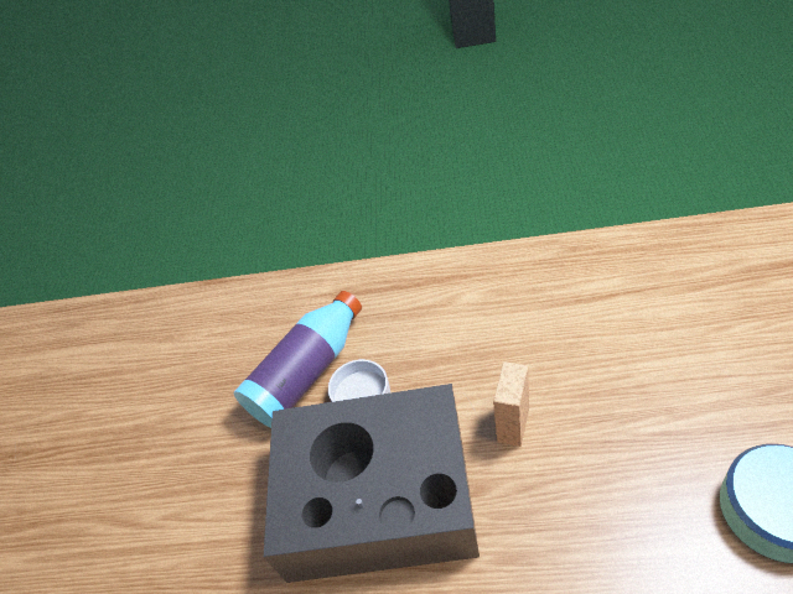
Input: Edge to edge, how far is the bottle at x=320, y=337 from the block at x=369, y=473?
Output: 14 millimetres
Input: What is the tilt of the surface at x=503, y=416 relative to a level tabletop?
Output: 90°
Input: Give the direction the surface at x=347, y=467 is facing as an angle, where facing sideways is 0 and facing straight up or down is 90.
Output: 90°
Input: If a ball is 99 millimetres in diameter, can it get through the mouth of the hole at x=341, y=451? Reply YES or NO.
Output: NO
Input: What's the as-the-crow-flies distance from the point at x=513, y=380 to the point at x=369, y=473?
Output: 143 millimetres
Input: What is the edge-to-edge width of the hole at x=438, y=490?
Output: 29 millimetres
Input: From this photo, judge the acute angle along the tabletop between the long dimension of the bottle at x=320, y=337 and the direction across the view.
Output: 55°
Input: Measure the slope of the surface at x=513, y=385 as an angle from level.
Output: 0°
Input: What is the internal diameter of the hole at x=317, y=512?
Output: 25 millimetres
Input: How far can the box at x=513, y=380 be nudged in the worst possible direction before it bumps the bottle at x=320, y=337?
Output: 173 millimetres
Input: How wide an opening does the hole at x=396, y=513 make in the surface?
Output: 28 millimetres
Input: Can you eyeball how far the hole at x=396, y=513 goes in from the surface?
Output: 7 millimetres
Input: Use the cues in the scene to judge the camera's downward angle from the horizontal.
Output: 48°
